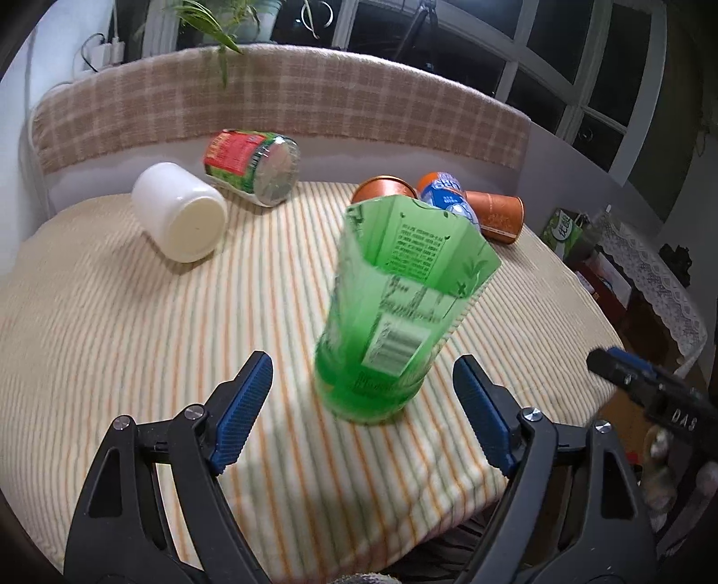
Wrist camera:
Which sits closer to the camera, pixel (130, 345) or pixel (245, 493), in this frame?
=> pixel (245, 493)
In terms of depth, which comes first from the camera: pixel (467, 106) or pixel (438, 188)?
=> pixel (438, 188)
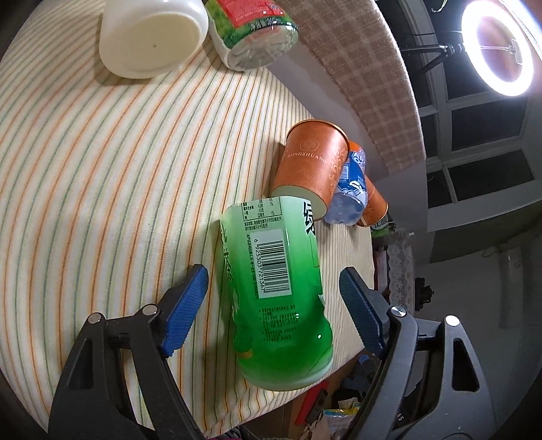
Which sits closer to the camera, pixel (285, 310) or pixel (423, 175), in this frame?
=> pixel (285, 310)
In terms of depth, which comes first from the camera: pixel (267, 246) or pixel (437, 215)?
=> pixel (267, 246)
